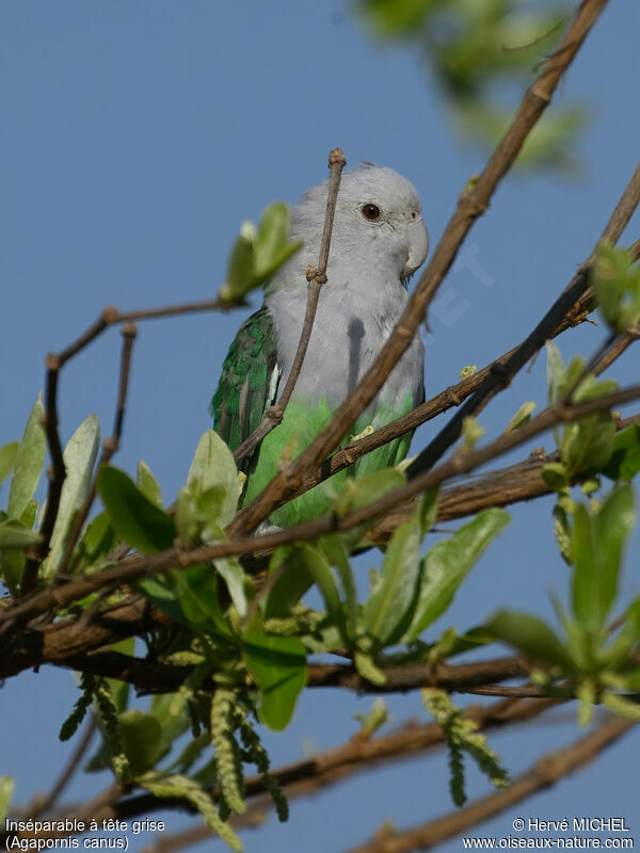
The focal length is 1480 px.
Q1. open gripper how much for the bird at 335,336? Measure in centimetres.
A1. about 4.4 cm

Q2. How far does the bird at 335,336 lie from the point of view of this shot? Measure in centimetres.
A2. about 36.4 cm

